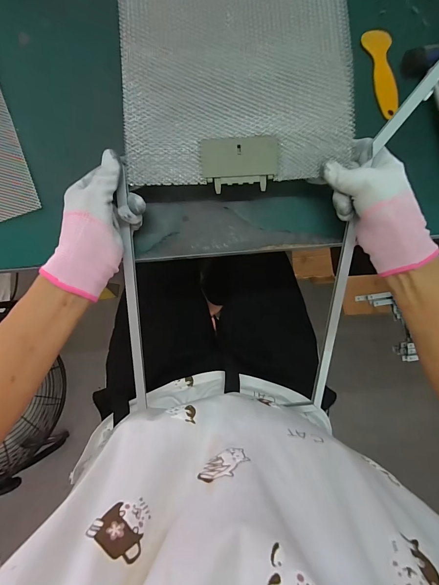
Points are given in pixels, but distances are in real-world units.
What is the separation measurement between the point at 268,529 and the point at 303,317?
39.9 centimetres

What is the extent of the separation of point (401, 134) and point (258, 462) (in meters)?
0.46

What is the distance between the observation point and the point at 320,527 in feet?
0.63

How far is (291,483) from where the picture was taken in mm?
218

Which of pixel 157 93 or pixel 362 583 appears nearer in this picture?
pixel 362 583

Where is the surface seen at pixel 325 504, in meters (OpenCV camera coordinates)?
(0.075, 0.151, 0.208)

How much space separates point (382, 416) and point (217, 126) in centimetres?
101.3

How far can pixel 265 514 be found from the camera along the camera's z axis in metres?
0.19

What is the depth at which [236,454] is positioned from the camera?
233 millimetres

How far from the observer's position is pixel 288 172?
335 mm

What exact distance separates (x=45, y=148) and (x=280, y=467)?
43.9 cm

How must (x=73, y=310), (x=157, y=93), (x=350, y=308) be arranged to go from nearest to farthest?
(x=73, y=310) < (x=157, y=93) < (x=350, y=308)

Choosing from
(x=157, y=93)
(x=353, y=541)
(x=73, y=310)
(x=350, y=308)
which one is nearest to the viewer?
(x=353, y=541)

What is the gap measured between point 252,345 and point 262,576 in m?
0.36

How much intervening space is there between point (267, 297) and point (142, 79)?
38.6 cm

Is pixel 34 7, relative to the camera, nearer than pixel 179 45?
No

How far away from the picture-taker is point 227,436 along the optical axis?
265 mm

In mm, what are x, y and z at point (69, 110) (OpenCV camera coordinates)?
(-202, -246, 393)

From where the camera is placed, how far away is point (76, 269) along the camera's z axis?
27.3 cm

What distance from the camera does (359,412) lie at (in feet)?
3.34

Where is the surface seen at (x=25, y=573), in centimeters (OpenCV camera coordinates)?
(-10.1, 14.6, 15.2)

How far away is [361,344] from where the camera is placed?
3.261ft

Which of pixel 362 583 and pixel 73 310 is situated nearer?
pixel 362 583
